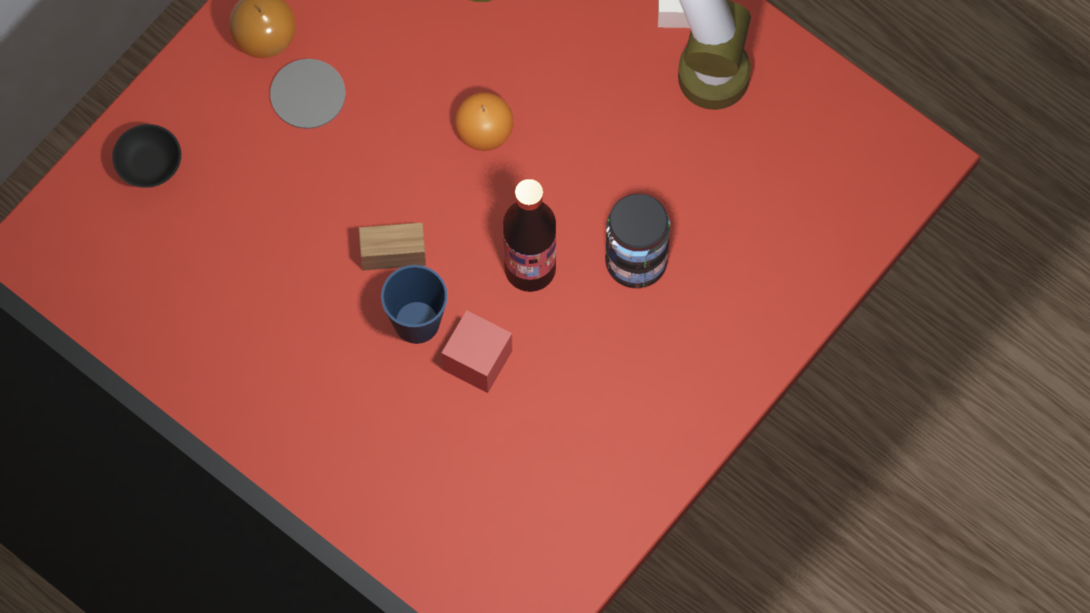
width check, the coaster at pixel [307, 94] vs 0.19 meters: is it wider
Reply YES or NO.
NO

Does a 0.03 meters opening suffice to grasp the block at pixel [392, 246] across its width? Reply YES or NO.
NO

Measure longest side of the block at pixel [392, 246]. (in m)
0.07 meters

